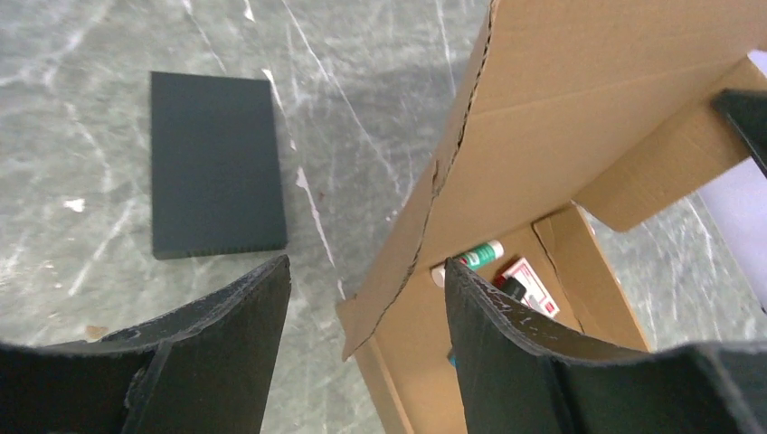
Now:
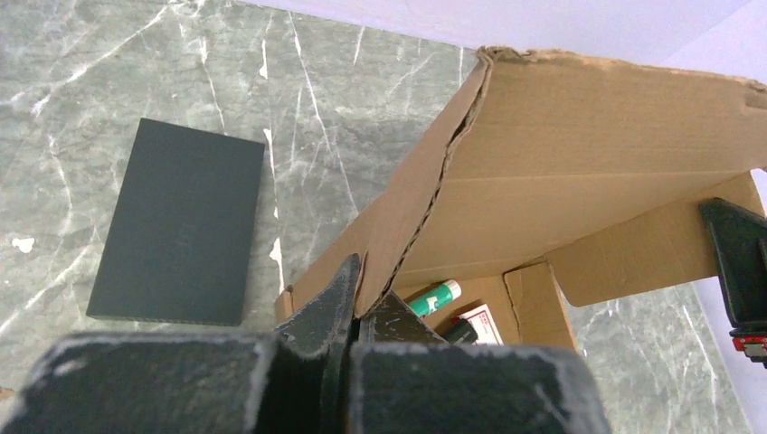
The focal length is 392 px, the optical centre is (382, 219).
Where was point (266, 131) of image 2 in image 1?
[265, 71]
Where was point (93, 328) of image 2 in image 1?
[158, 268]
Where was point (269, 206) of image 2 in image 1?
[286, 140]
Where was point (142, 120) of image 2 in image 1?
[152, 74]
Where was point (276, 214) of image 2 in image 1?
[293, 146]
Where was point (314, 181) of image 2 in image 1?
[321, 111]
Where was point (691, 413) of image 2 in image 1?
[692, 270]
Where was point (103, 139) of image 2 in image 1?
[117, 100]
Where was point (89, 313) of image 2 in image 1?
[155, 254]
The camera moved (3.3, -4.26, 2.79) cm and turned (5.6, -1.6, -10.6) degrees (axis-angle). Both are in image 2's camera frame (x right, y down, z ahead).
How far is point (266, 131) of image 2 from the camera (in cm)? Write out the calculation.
In image 1: (265, 71)
Lens distortion: small
Corrected for the turn = (265, 71) rotated by (-5.6, 1.6, 10.6) degrees = (305, 97)
Disparity in x = 305 - 266 = 39 px
Pixels from centre = 305 - 382 = -77 px
Depth = (focal length * move right - pixels from centre * move ahead) / disparity = (392 * 3.3 - (-77) * 2.79) / 39 = (1293.6 - (-214.83)) / 39 = 1508.43 / 39 = 38.7 cm
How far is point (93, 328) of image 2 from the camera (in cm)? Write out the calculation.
In image 1: (158, 268)
Lens distortion: small
Corrected for the turn = (158, 268) rotated by (-5.6, 1.6, 10.6) degrees = (161, 265)
Disparity in x = 161 - 93 = 68 px
Pixels from centre = 161 - 382 = -221 px
Depth = (focal length * move right - pixels from centre * move ahead) / disparity = (392 * 3.3 - (-221) * 2.79) / 68 = (1293.6 - (-616.59)) / 68 = 1910.19 / 68 = 28.1 cm
